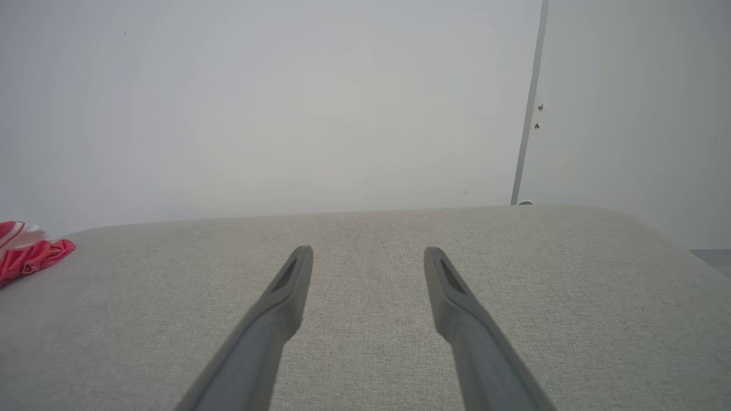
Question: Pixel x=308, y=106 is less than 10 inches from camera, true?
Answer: no

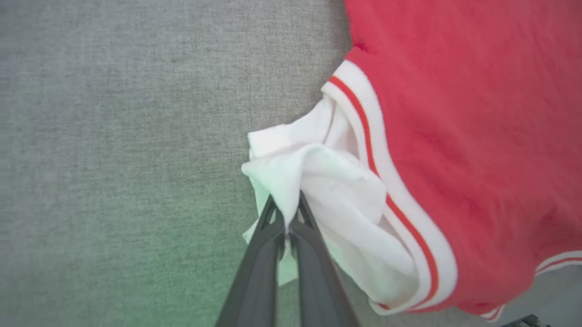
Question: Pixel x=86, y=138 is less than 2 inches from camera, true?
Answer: no

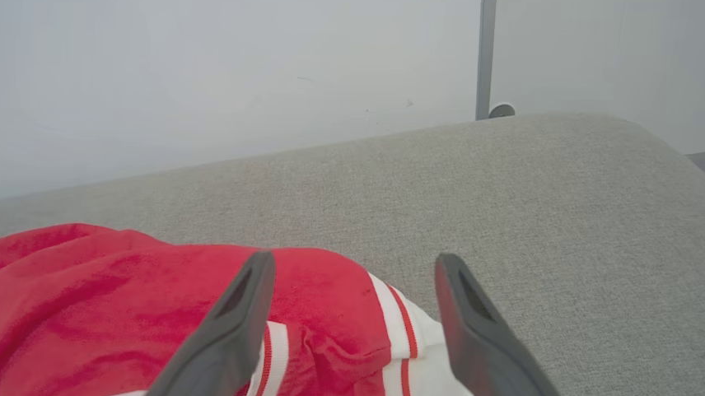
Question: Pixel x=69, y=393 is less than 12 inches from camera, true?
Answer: yes

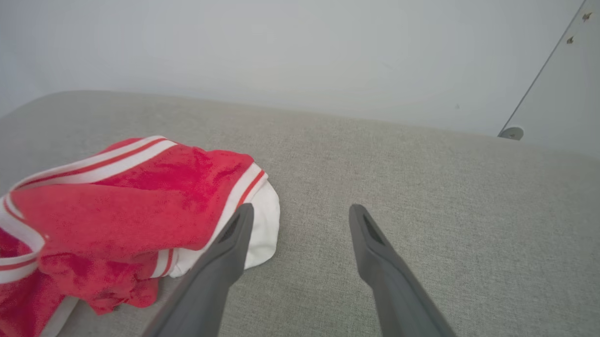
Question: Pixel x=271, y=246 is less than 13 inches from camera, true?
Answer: yes

